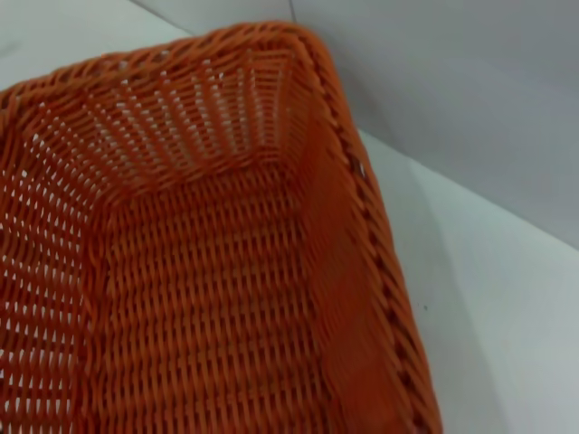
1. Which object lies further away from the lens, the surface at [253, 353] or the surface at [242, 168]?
the surface at [242, 168]
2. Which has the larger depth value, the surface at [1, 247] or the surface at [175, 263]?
the surface at [175, 263]
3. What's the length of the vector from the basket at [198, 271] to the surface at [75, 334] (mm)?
about 82 millimeters
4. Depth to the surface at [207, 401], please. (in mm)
about 309 millimeters
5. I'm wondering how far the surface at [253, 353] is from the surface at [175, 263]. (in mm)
about 82 millimeters
